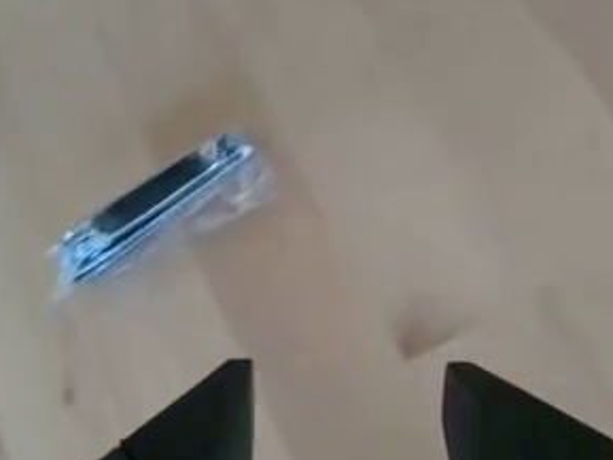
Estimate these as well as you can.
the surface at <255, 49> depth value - 26.4 cm
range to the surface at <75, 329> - 24.6 cm
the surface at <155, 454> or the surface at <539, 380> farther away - the surface at <539, 380>
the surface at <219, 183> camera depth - 24.6 cm
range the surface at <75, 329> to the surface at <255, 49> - 12.4 cm
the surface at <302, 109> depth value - 25.0 cm
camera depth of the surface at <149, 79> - 27.3 cm
